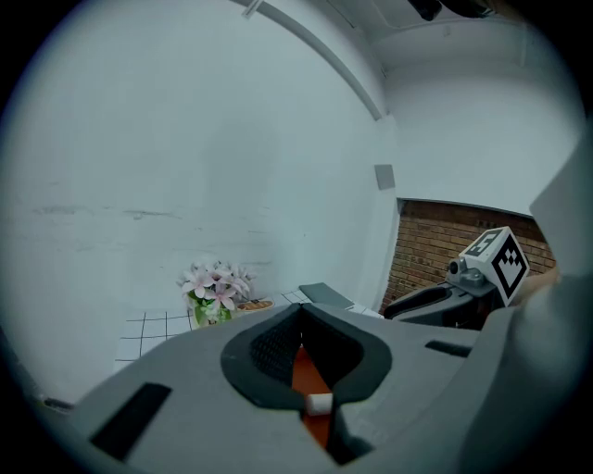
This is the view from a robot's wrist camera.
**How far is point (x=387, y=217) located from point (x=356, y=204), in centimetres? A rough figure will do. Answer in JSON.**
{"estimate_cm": 42}

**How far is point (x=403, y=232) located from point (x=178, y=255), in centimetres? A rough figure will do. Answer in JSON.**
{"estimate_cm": 153}

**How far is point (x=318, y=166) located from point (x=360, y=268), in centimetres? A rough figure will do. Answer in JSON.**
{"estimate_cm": 88}

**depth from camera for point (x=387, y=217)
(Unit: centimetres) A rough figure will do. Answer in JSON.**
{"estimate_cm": 105}

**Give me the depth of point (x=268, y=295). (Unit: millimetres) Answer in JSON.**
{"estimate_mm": 533}

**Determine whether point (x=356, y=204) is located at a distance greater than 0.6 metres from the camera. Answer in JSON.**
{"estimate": true}

